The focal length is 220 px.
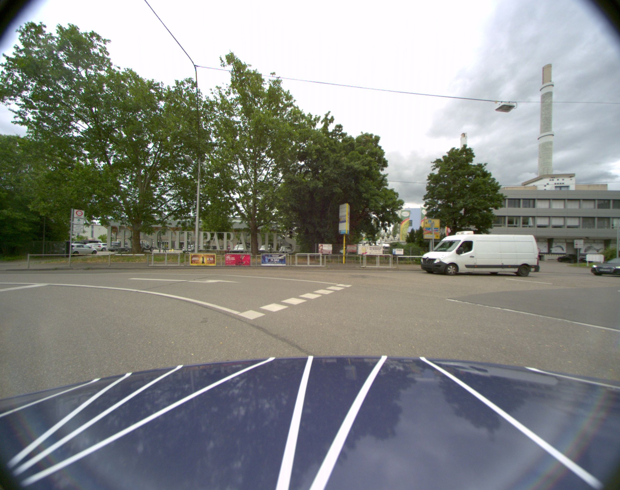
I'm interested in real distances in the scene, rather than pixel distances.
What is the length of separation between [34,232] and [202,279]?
28929 millimetres

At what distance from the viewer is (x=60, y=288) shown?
7.78 m

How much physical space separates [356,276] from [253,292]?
6.05 metres

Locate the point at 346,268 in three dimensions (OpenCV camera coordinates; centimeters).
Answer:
(267, 159, 1632)

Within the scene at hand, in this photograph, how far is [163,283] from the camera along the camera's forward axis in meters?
8.95

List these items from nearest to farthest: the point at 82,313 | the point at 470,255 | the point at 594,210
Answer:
1. the point at 82,313
2. the point at 470,255
3. the point at 594,210

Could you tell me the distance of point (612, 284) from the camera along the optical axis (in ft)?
36.0

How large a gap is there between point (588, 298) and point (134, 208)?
29.4 m

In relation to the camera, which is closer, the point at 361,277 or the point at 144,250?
the point at 361,277

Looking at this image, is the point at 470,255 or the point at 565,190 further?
the point at 565,190

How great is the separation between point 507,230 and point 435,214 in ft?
93.4

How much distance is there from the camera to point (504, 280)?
1122 centimetres

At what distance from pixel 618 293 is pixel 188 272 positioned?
1997 cm

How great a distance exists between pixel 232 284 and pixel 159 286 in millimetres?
2603

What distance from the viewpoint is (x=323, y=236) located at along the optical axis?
19889mm

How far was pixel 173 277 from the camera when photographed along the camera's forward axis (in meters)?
10.8

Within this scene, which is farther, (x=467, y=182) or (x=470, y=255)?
(x=467, y=182)

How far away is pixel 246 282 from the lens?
937 centimetres

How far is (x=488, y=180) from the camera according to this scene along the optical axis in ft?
61.5

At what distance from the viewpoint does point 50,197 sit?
660 inches

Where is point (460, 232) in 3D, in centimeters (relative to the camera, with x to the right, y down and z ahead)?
(1519, -155, 2224)

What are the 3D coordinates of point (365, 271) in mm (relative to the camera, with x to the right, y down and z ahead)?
(3818, 1679, 15212)

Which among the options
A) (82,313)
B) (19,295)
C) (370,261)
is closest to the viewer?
(82,313)
